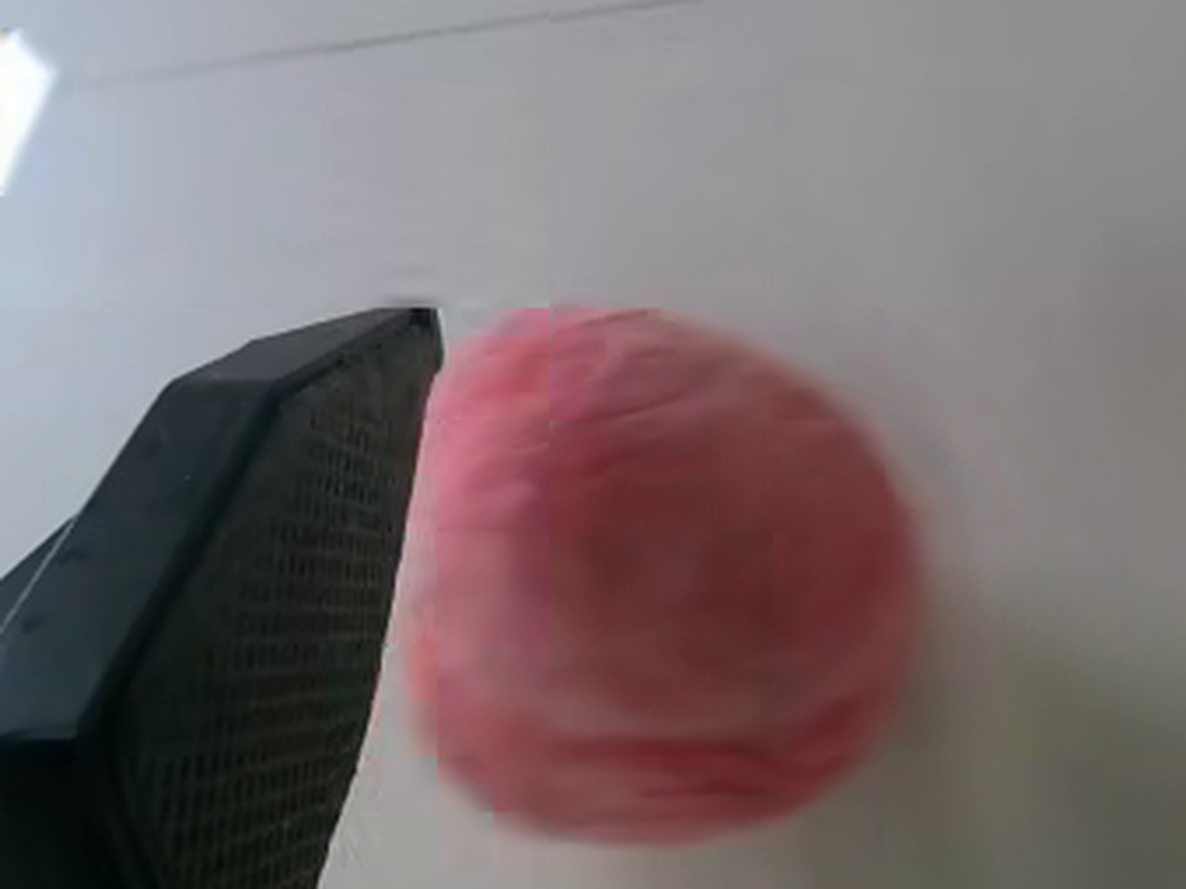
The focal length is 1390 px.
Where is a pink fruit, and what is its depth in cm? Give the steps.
Location: (662, 568)
Opposite edges: (650, 843), (679, 319)
Size in the image = √((679 − 650)² + (843 − 319)²) = 525 px
True size ≈ 5.8 cm
Depth = focal length × true size ÷ size in the image = 1390 × 5.8 ÷ 525 = 15.4 cm
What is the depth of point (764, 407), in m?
0.157
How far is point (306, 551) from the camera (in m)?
0.076
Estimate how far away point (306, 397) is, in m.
0.078
